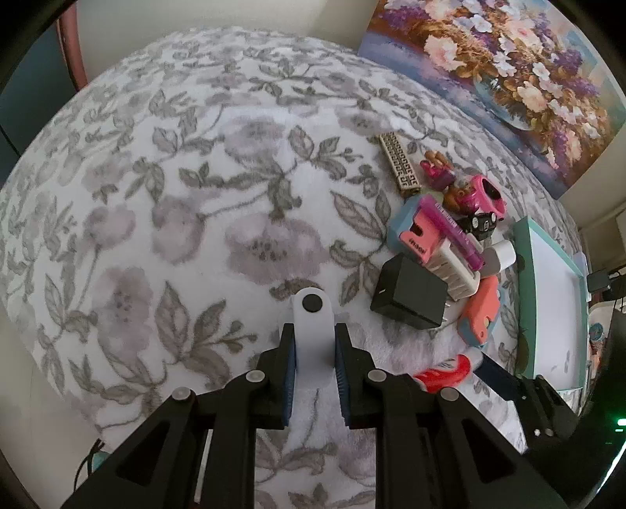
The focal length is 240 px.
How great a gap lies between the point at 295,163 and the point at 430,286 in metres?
0.156

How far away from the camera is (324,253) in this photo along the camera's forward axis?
183 millimetres

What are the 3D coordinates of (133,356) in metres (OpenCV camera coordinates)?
(-0.130, 0.064, 0.131)

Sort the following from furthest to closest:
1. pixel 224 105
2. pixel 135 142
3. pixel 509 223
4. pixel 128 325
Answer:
pixel 509 223 > pixel 224 105 > pixel 135 142 > pixel 128 325

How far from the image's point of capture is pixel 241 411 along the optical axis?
0.202 feet

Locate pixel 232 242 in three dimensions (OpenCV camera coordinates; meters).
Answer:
(-0.059, -0.019, 0.172)

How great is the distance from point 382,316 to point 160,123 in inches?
11.97

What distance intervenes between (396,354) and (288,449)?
108mm

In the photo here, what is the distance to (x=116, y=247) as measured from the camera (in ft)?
0.492

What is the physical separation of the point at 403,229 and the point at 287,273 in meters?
0.098

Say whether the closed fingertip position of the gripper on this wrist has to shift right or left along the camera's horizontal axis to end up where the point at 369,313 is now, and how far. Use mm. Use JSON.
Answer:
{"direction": "right", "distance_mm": 44}

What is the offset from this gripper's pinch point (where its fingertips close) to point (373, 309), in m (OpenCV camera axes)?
(0.045, -0.005, 0.041)

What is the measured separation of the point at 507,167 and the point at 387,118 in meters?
0.270

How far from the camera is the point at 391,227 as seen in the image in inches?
7.37

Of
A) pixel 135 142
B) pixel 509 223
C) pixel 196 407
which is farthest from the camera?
pixel 509 223

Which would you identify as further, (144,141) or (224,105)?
(224,105)

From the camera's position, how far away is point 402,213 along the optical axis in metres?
0.195

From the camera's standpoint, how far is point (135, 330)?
13.7 centimetres

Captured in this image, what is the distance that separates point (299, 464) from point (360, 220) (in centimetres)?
20.0

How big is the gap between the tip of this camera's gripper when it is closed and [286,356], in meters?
0.037

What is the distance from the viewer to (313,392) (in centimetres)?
15.0

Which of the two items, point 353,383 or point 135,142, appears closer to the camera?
point 353,383

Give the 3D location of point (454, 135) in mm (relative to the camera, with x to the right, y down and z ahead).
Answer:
(226, -212, 289)

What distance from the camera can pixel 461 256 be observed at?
0.581 ft

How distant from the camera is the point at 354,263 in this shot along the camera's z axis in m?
0.185

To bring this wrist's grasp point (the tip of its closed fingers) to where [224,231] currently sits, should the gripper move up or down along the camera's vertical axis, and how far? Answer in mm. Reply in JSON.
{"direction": "up", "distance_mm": 63}
